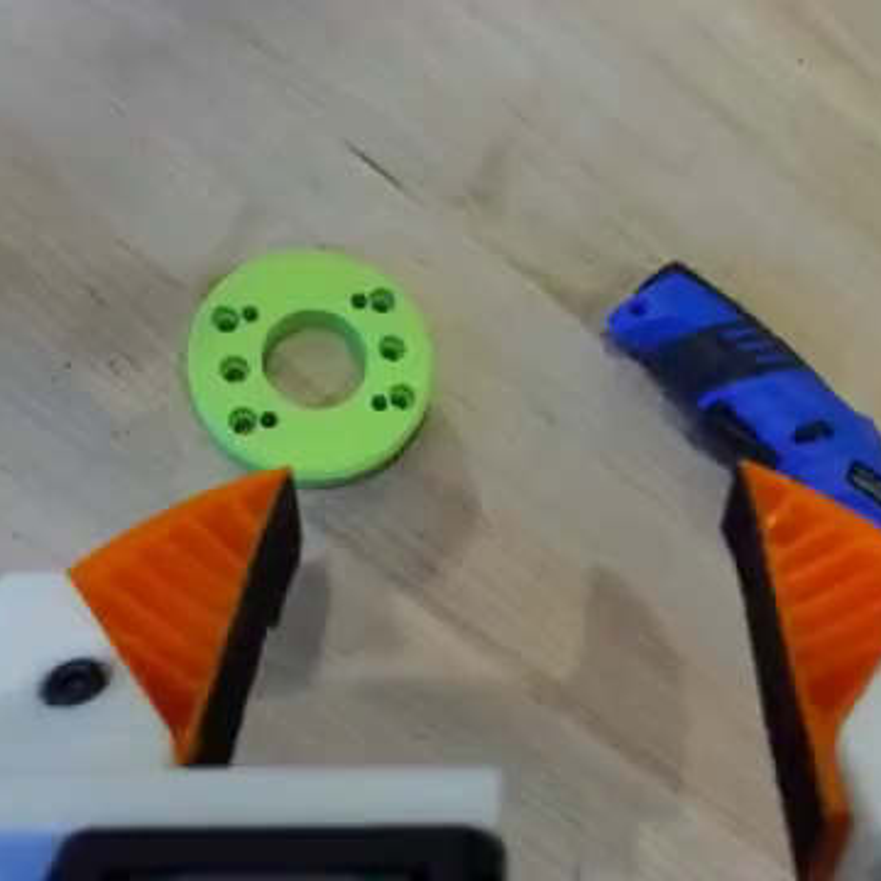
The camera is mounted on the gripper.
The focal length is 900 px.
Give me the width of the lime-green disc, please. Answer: 8.7 centimeters
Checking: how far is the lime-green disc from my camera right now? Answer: 33.1 centimeters
